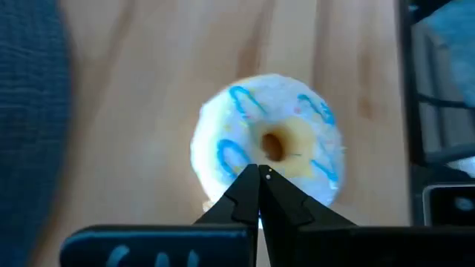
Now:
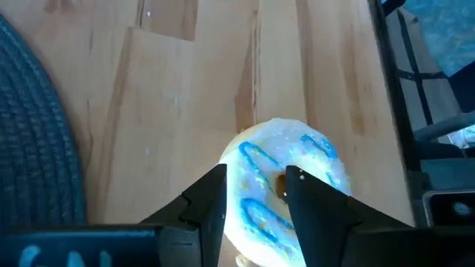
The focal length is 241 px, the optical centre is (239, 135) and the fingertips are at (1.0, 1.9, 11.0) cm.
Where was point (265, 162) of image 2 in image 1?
[253, 109]
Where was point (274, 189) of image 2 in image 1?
[259, 141]
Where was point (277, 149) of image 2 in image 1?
[269, 99]
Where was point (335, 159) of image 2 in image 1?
[332, 125]
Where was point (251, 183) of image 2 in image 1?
[234, 126]
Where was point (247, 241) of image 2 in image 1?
[215, 181]
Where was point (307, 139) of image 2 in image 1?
[304, 99]
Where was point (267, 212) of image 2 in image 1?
[243, 157]
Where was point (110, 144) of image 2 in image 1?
[104, 70]
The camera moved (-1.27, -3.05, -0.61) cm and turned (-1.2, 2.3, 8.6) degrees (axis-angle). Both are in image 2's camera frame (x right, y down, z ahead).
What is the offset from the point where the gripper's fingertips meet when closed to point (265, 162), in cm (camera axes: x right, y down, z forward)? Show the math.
In image 1: (253, 109)
Lens distortion: small
Corrected for the turn = (253, 109) rotated by (1.2, -2.3, -8.6) degrees = (239, 103)
Shift in y = 103 - 162 = -59 px
Pixels from centre = 103 - 135 = -32 px
Depth = (focal length · move down - pixels from centre · move ahead) / shift = (241 · (-3.05) - (-32) · (-0.61)) / (-59) = (-735.05 - 19.52) / (-59) = -754.57 / (-59) = 12.8 cm
Right of the camera = (x - centre x) · depth / focal length = (265 - 239) · 12.8 / 241 = 1.4 cm
Down from the camera = (y - centre y) · depth / focal length = (162 - 135) · 12.8 / 241 = 1.4 cm
Offset = (right, down, depth) - fingertips = (1.4, 1.4, 12.8) - (1.0, 1.9, 11.0) = (0.4, -0.5, 1.8) cm
Would the fingertips close on that exact spot? no
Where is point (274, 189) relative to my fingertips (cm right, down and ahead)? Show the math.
In image 1: (259, 141)
Lens distortion: small
Corrected for the turn = (259, 141) rotated by (1.2, -2.3, -8.6) degrees = (250, 134)
Shift in y = 134 - 189 = -55 px
Pixels from centre = 134 - 135 = -1 px
Depth = (focal length · move down - pixels from centre · move ahead) / shift = (241 · (-3.05) - (-1) · (-0.61)) / (-55) = (-735.05 - 0.61) / (-55) = -735.66 / (-55) = 13.4 cm
Right of the camera = (x - centre x) · depth / focal length = (274 - 239) · 13.4 / 241 = 1.9 cm
Down from the camera = (y - centre y) · depth / focal length = (189 - 135) · 13.4 / 241 = 3.0 cm
Offset = (right, down, depth) - fingertips = (1.9, 3.0, 13.4) - (1.0, 1.9, 11.0) = (0.9, 1.1, 2.4) cm
Would the fingertips close on that exact spot? no
